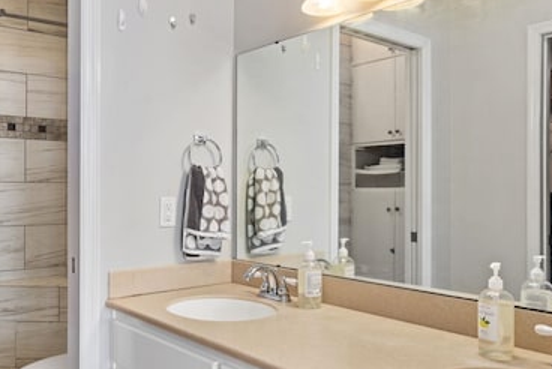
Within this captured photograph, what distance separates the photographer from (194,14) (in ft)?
7.15

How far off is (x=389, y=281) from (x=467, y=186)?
0.40 m

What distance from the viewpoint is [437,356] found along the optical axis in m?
1.26

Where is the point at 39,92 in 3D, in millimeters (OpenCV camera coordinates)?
(-1536, -598, 3336)

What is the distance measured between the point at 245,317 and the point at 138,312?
0.40 metres

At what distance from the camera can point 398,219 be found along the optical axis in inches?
67.4

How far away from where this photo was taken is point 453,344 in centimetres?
137

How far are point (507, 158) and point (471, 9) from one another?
444mm

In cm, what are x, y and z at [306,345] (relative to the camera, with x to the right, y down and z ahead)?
(8, 42, 134)

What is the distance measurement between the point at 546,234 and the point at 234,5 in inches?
62.7

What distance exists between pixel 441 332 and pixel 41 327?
8.77ft

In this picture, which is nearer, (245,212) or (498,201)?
(498,201)

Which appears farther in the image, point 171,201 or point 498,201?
point 171,201

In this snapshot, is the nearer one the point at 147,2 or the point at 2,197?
the point at 147,2

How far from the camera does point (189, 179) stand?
2.11m

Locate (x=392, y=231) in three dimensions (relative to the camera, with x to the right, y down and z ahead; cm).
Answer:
(38, 16, 172)

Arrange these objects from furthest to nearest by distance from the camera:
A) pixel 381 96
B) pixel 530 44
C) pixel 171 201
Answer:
1. pixel 171 201
2. pixel 381 96
3. pixel 530 44

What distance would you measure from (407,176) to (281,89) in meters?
0.71

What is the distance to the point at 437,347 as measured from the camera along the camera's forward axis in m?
1.33

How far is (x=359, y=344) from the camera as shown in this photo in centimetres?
136

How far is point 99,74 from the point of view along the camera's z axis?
189cm

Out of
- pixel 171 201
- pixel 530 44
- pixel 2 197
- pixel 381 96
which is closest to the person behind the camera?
pixel 530 44

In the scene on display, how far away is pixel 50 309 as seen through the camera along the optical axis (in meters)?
3.26
